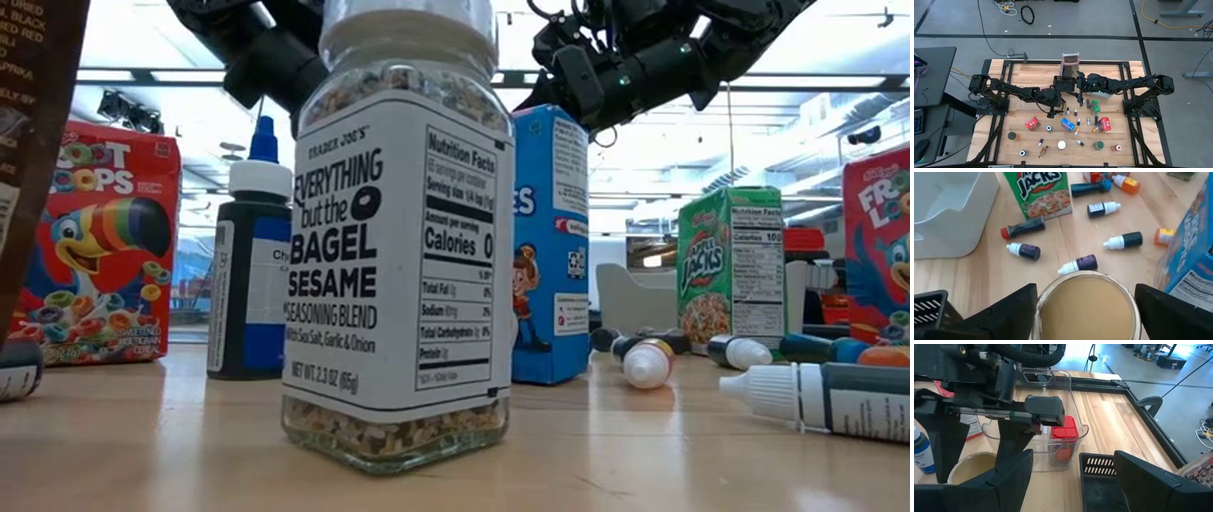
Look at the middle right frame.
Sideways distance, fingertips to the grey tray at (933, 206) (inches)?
Left 10.5 in.

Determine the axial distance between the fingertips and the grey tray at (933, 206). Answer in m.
0.267 m.

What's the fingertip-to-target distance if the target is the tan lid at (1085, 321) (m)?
0.017 m.

